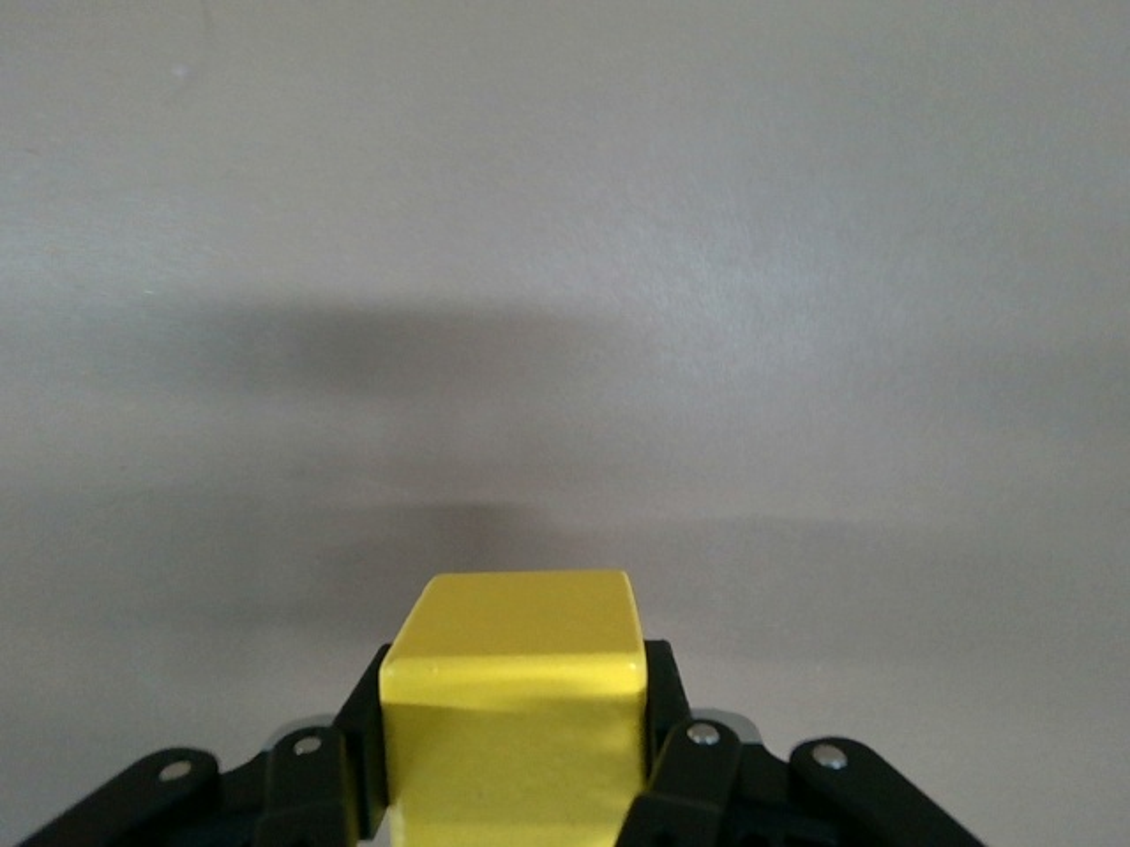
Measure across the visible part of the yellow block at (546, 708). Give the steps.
Physical span ≈ 4.8 cm
Endpoints: (382, 708), (643, 708)
Span in the image = 643 - 382 = 261 px
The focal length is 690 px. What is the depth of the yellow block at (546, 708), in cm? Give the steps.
Depth = focal length × physical span / span in the image = 690 × 4.8 / 261 = 12.7 cm
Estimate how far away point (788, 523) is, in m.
0.251
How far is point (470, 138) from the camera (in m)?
0.231
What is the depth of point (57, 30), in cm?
22.4
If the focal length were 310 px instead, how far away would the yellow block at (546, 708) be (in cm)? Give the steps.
Depth = focal length × physical span / span in the image = 310 × 4.8 / 261 = 5.7 cm
